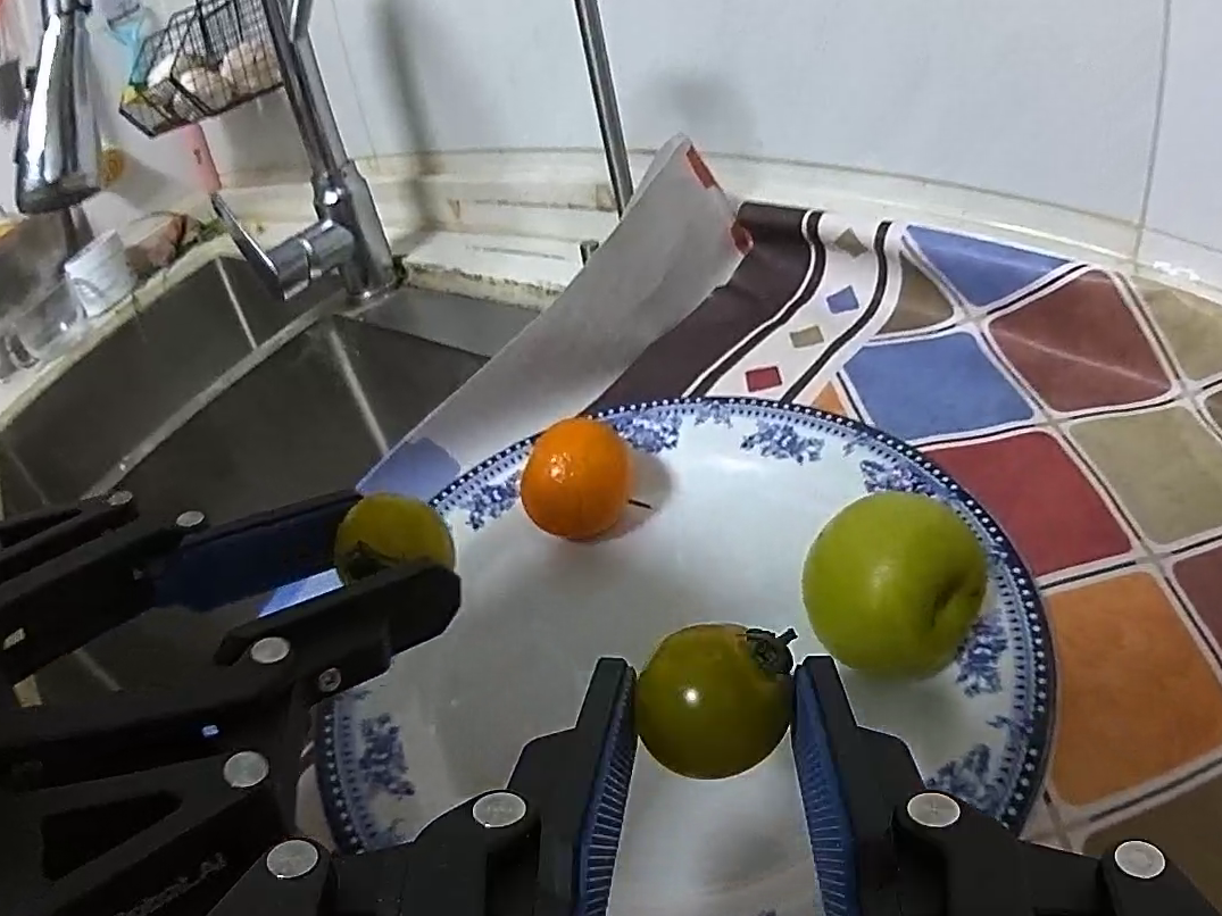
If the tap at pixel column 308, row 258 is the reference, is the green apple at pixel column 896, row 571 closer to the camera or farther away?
closer
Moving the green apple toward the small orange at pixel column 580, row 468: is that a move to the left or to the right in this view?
left
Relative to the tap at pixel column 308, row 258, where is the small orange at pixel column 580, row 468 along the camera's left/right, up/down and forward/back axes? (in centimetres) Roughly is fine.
right 24 cm, down 15 cm and back 19 cm
